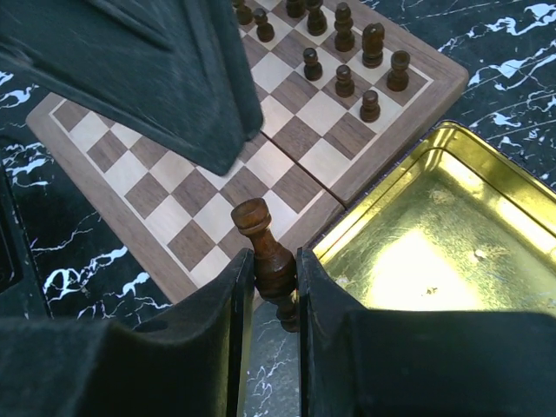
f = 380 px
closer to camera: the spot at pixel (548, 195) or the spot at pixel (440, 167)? The spot at pixel (548, 195), by the look of it.
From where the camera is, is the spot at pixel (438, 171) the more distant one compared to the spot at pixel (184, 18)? Yes
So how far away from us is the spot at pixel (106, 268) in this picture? Its depth is about 33.9 cm.
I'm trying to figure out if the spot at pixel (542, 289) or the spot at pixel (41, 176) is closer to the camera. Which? That would be the spot at pixel (542, 289).
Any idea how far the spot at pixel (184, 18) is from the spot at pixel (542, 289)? That's roughly 28.2 cm.
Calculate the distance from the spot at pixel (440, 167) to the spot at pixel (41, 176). Approximately 37.4 cm.
